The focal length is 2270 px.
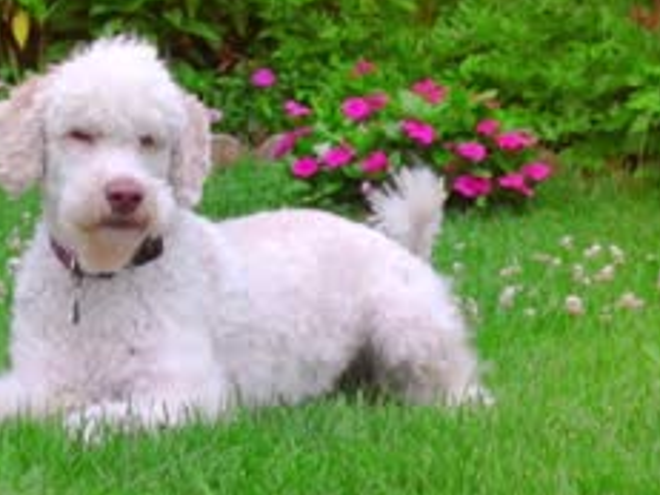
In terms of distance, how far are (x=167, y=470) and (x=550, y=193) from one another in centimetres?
410

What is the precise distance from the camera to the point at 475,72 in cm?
882

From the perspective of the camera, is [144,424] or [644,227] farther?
[644,227]

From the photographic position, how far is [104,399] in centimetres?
492

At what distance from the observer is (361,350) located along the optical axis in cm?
549

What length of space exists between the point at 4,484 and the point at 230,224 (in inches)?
63.0

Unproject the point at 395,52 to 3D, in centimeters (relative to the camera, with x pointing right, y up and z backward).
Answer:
(27, 80, -936)

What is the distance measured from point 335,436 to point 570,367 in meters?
1.06

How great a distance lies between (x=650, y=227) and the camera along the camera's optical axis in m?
7.58

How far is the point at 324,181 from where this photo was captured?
7.83 meters

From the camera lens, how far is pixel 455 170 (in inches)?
311

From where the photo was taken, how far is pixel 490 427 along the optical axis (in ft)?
15.6

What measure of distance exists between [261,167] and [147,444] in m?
4.20

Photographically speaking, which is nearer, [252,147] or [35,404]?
[35,404]

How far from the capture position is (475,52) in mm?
9144

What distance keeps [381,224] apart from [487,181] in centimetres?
193

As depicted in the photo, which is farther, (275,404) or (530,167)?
(530,167)

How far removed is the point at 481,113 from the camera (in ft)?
26.2

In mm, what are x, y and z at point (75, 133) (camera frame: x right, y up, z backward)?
(-543, 244, -4827)

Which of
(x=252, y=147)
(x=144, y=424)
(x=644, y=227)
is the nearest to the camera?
(x=144, y=424)

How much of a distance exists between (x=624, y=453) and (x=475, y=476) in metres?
0.38

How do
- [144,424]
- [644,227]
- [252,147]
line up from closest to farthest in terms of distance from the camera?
[144,424] < [644,227] < [252,147]

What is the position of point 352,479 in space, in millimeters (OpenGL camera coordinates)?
(42, -429, -4219)
